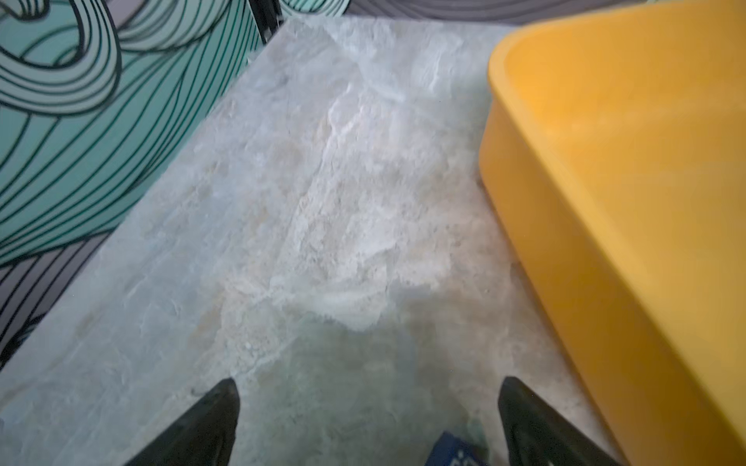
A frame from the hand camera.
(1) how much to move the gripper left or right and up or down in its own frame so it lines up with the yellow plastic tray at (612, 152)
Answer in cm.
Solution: right: 18 cm / up: 5 cm
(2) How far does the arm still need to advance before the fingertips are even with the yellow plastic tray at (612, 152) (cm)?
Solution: 14 cm
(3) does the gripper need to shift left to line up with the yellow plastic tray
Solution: no
